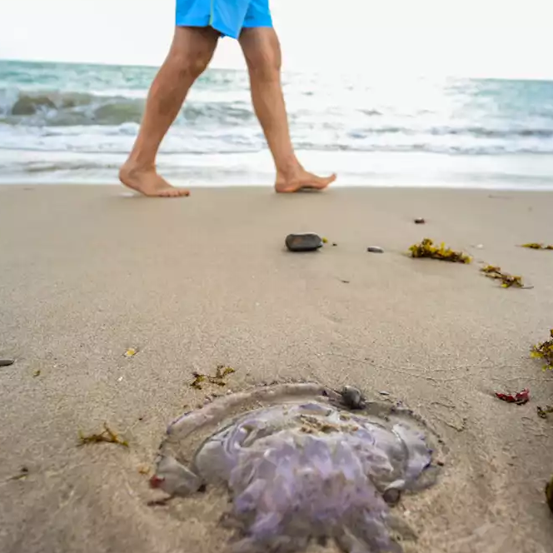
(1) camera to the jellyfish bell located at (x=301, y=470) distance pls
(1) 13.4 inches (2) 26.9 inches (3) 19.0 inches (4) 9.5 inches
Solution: (2) 26.9 inches
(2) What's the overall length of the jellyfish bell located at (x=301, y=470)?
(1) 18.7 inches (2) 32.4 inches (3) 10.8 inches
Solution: (3) 10.8 inches
